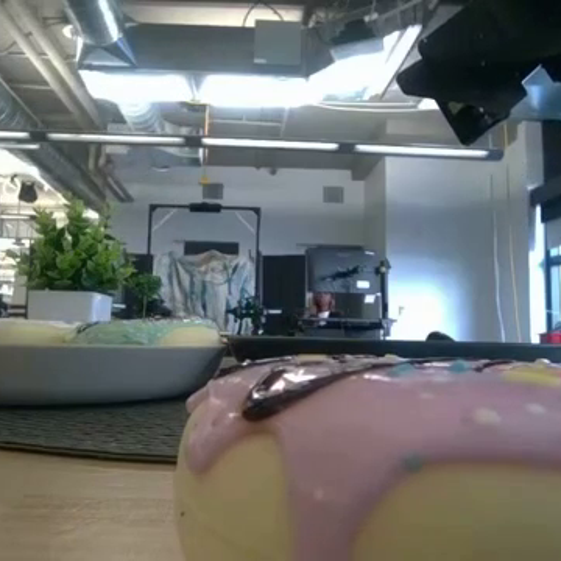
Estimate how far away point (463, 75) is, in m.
0.267
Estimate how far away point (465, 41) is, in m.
0.232
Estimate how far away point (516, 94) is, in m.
0.275
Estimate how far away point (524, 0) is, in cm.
23.5
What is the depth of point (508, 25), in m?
0.230
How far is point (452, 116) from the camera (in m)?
0.345
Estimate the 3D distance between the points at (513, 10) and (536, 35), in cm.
1.7
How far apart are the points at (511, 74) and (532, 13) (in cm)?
4.6
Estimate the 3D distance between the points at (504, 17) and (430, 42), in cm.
3.4
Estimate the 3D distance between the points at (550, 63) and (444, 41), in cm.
9.5
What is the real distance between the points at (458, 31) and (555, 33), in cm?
4.1
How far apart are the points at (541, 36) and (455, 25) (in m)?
0.037
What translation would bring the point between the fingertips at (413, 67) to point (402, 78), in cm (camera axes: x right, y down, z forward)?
-0.2, 0.1, 1.0
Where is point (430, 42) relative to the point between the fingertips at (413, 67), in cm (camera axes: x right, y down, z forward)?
0.3, -0.6, -1.4
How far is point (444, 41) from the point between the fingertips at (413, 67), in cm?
1.8
